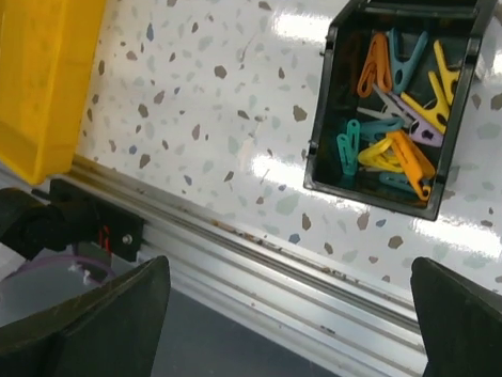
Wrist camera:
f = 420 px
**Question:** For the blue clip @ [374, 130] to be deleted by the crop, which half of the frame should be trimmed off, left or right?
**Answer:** right

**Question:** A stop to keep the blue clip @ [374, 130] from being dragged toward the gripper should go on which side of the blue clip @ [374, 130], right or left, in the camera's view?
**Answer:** left

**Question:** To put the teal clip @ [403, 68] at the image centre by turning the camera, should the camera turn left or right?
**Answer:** right

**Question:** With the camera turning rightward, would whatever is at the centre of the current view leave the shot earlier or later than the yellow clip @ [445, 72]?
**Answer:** earlier

